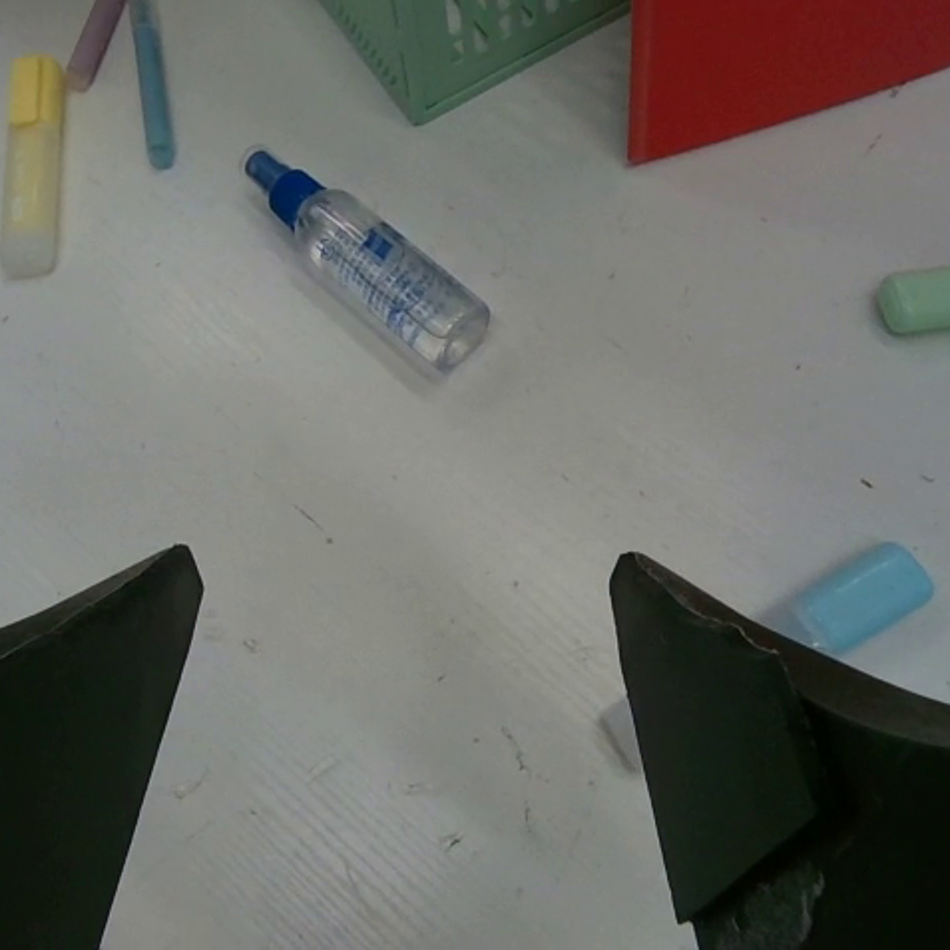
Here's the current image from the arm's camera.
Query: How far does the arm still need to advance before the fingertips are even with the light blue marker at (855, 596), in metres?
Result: 0.054
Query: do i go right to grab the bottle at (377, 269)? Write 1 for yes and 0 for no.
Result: 0
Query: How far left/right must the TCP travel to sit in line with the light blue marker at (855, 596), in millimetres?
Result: right: 146
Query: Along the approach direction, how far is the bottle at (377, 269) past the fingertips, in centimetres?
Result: 17.9
